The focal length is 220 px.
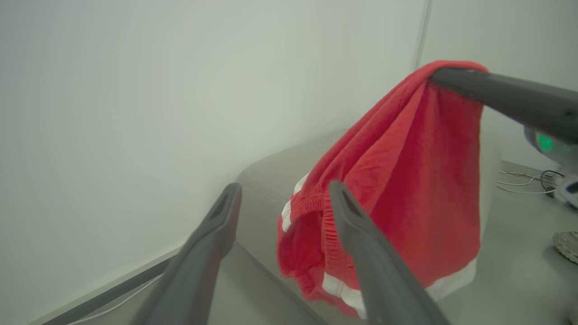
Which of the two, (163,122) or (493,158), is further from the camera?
(493,158)

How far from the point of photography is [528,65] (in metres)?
1.031

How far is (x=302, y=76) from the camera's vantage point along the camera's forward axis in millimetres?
849

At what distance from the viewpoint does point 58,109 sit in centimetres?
41.2

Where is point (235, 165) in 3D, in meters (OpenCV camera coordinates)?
(-0.196, -0.021, 0.786)

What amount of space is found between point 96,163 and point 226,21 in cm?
48.1

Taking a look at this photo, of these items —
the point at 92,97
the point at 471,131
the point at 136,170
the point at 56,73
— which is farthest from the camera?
the point at 136,170

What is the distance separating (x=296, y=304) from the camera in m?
0.621

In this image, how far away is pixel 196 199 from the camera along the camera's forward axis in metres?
0.718

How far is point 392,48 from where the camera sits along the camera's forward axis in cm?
127.5

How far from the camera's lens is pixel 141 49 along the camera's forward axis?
475mm

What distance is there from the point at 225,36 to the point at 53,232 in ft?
2.100

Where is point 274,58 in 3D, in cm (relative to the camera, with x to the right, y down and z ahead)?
(-5.4, -37.8, 73.2)

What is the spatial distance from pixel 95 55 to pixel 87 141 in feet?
0.591

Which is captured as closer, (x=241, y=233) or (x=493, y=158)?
(x=241, y=233)

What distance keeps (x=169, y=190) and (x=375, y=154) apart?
64.9 cm

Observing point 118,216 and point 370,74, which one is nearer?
point 118,216

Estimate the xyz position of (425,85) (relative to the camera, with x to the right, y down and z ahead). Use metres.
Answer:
(0.086, -0.056, 0.140)

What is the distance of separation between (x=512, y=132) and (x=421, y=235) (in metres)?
1.558

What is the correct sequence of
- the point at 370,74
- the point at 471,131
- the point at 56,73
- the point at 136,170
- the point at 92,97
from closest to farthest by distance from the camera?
1. the point at 471,131
2. the point at 56,73
3. the point at 92,97
4. the point at 136,170
5. the point at 370,74

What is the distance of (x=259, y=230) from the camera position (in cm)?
55.6

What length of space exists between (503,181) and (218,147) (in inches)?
59.19

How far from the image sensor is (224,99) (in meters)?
0.664
